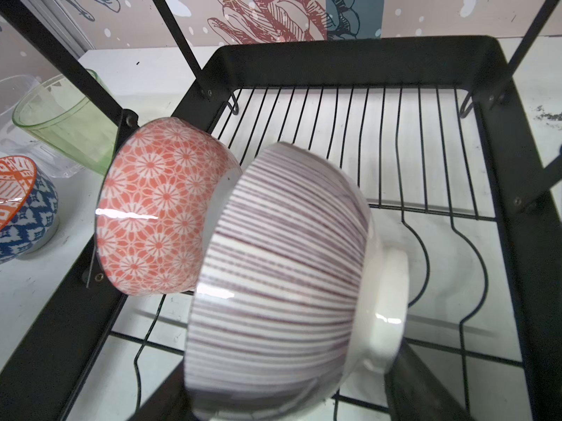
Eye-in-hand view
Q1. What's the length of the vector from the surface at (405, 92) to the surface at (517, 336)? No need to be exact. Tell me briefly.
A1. roughly 0.23 meters

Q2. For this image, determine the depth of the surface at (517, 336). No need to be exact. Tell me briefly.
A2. 0.13 meters from the camera.

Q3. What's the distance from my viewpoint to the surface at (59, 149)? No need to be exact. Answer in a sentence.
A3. The surface at (59, 149) sits about 0.26 meters away.

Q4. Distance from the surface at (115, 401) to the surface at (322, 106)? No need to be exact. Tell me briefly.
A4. Estimated: 0.30 meters.

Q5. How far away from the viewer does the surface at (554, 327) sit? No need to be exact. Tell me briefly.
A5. Close to 0.11 meters.

